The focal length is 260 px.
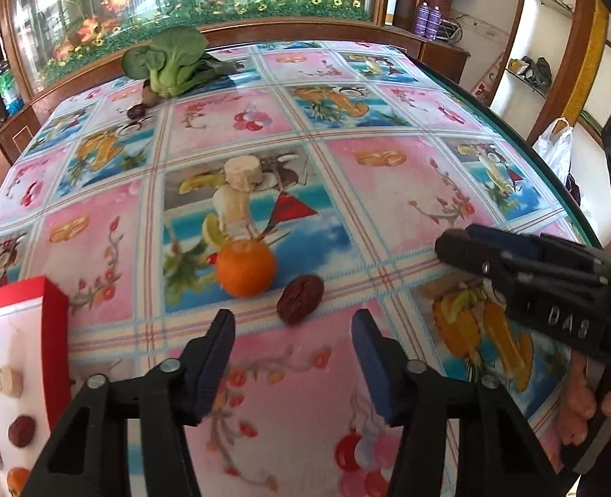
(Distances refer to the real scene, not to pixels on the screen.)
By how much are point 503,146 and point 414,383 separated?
0.382 meters

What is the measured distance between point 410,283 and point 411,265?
0.042 ft

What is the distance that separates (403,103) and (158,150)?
0.302 m

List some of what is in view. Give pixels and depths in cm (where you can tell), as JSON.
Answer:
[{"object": "orange", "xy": [245, 268], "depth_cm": 12.4}, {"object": "leafy green vegetable", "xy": [168, 59], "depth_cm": 23.6}, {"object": "red-rimmed white tray", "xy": [54, 327]}, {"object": "dark red date", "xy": [300, 298], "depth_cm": 12.8}]

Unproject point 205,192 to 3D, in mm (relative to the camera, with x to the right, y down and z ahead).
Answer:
(-73, -41, 181)

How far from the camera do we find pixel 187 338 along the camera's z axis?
0.405 feet

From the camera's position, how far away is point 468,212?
0.626 feet

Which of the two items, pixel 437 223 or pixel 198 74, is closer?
pixel 437 223

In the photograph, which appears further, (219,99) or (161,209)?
(219,99)

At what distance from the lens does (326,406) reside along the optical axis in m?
0.110

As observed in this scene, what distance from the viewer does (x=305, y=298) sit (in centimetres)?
12.9

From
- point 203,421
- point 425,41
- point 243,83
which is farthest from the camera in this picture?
point 425,41

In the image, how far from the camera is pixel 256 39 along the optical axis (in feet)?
2.800

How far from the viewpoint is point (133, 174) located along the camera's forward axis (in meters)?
0.190

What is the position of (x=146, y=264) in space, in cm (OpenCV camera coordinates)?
(-10.0, 1.0, 14.5)

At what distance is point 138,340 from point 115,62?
1.188 meters

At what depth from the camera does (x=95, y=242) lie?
0.493 ft

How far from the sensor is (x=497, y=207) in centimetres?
20.0
